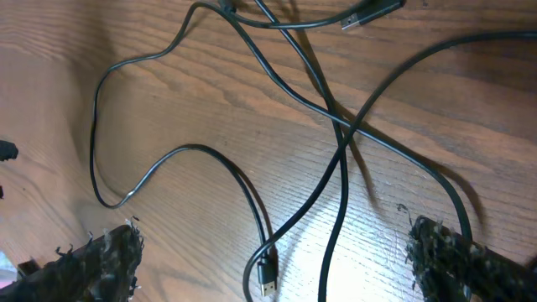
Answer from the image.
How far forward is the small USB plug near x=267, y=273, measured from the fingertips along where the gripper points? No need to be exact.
Moving straight along its axis, the tool tip reaches the level of the small USB plug near x=267, y=273 after 4 inches.

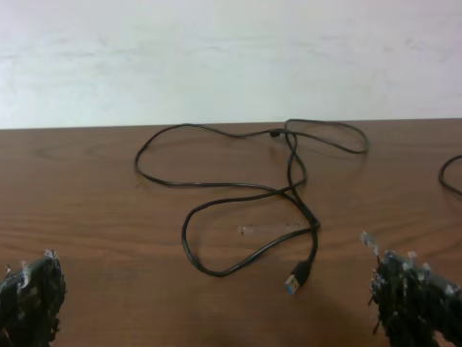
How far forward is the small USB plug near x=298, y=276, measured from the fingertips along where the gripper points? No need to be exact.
Moving straight along its axis, the tool tip reaches the level of the small USB plug near x=298, y=276 after 6 inches.

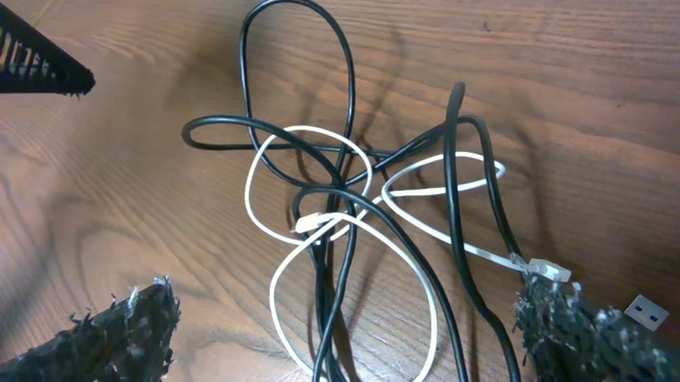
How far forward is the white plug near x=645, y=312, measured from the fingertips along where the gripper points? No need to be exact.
Moving straight along its axis, the tool tip reaches the level of the white plug near x=645, y=312 after 2 inches.

